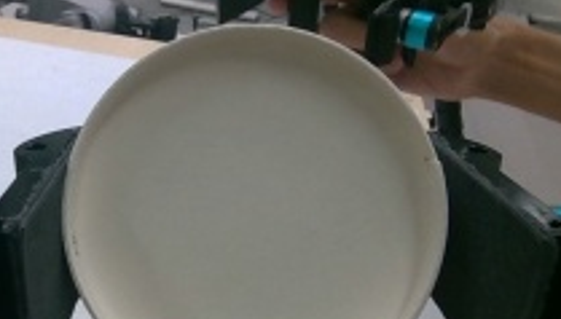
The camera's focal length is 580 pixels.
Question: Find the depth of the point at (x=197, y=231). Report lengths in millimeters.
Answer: 76 mm.

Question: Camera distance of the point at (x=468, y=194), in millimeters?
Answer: 84 mm.

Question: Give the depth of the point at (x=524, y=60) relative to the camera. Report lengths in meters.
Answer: 0.386 m.

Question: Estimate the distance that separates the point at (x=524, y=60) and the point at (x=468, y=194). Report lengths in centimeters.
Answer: 33.4 cm.

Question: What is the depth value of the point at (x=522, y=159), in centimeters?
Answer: 206.0 cm.

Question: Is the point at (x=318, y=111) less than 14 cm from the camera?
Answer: Yes.

